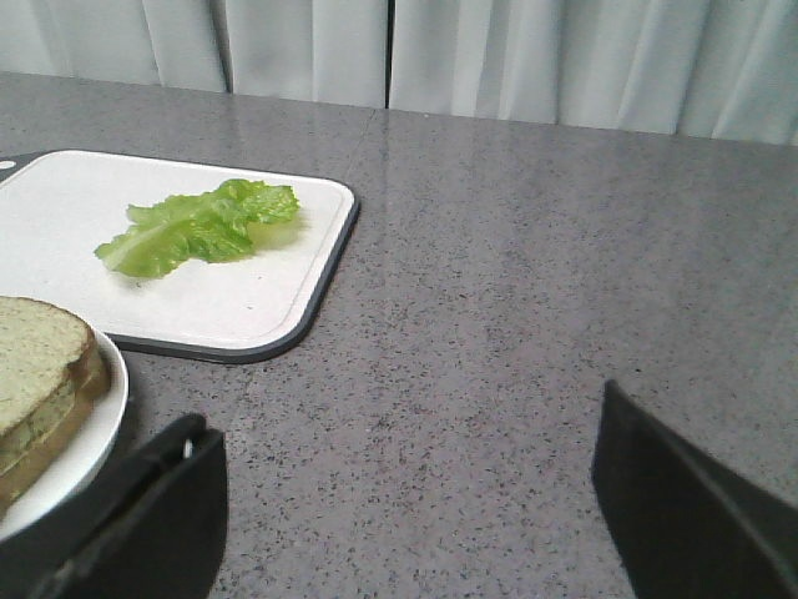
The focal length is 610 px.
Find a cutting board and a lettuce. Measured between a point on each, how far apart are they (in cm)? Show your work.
Cutting board: at (245, 311), depth ≈ 41.1 cm
Lettuce: at (206, 225), depth ≈ 46.6 cm
Gap across the image ≈ 7.6 cm
Depth gap = 46.6 - 41.1 = 5.5 cm
Straight-line distance = sqrt(gap across the image^2 + depth gap^2) = sqrt(7.6^2 + 5.5^2) = 9.4 cm
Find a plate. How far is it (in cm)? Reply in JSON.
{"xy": [81, 461], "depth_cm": 31.1}
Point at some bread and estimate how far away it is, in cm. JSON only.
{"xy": [54, 371], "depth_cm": 31.2}
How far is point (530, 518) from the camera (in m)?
0.302
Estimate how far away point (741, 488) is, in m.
0.082
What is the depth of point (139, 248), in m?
0.431
